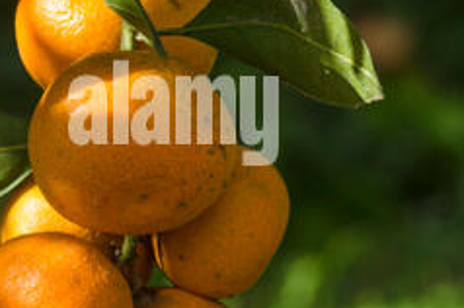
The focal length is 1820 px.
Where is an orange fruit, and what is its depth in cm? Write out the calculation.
Pixel: (123, 158)
Endpoints: (32, 119), (231, 172)
Span in the image = √((231 − 32)² + (172 − 119)²) = 206 px
True span ≈ 6.2 cm
Depth = focal length × true span / span in the image = 1820 × 6.2 / 206 = 54.8 cm
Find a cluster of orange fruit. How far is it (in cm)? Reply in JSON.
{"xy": [123, 213], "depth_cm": 55.0}
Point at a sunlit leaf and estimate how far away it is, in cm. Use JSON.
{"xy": [289, 38], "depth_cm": 57.3}
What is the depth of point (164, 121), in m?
0.545
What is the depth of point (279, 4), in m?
0.575
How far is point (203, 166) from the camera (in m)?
0.549
